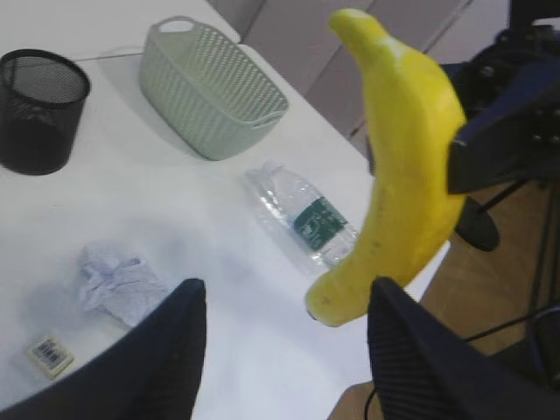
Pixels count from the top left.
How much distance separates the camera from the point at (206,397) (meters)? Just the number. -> 0.411
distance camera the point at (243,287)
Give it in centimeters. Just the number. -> 51.3
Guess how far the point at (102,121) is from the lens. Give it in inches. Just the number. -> 22.5
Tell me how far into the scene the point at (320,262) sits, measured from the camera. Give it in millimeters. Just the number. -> 608
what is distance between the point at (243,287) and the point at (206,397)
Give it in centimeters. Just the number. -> 13.4
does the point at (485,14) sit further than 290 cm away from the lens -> nope
